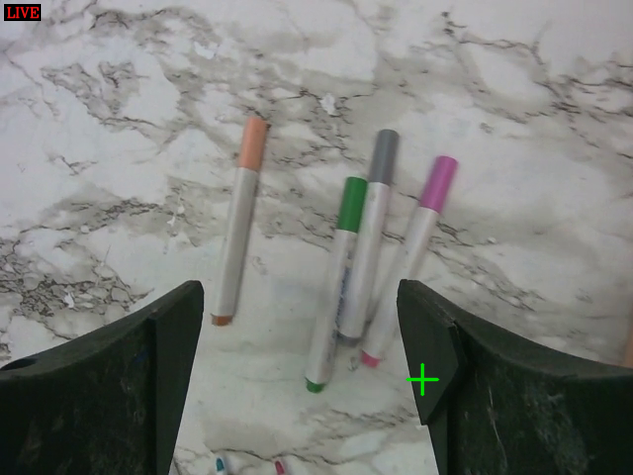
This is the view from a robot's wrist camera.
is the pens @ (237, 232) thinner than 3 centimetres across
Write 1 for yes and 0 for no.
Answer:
1
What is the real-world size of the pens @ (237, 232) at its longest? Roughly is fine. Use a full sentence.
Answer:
Based on the photo, the length of the pens @ (237, 232) is estimated at 12 centimetres.
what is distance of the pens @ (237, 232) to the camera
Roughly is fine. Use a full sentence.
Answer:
The picture puts the pens @ (237, 232) at a depth of 23 centimetres.
